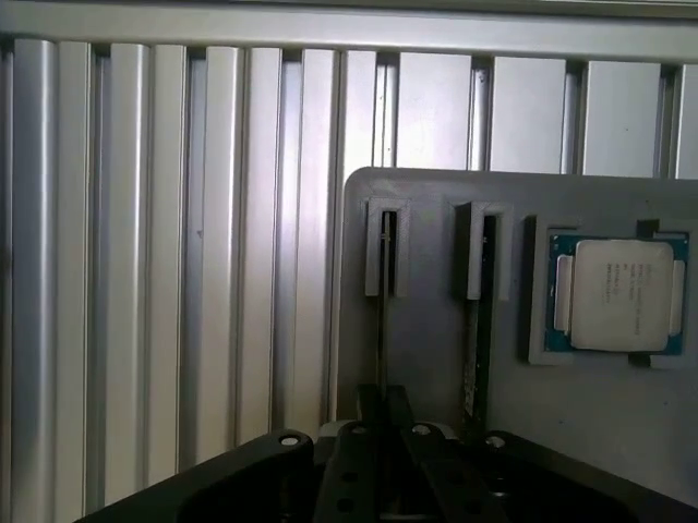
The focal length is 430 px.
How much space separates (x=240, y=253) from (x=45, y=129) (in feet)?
0.322

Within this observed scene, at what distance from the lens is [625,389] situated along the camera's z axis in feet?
0.571

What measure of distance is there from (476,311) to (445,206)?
0.043 m

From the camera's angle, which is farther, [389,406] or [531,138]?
[531,138]

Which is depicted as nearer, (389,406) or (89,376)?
(389,406)

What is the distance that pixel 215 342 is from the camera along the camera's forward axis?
184 mm

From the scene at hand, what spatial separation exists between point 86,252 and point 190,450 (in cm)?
9.7

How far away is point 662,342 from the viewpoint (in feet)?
0.528

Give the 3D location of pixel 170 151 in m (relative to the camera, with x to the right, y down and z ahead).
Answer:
(-0.076, -0.049, 0.182)

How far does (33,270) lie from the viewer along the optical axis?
183mm

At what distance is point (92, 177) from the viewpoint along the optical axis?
183mm

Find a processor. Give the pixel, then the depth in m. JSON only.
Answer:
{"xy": [618, 295], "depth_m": 0.160}

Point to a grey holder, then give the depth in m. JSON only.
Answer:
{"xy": [436, 361], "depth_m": 0.174}

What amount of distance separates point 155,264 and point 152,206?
0.025 m

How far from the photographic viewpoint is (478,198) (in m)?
0.172

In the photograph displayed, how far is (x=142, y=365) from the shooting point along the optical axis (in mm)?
185

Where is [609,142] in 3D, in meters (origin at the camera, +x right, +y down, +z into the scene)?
(0.110, -0.052, 0.179)

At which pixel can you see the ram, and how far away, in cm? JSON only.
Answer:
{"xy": [384, 316], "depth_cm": 16.7}

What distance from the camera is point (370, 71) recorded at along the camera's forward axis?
180 mm

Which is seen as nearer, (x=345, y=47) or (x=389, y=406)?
(x=389, y=406)
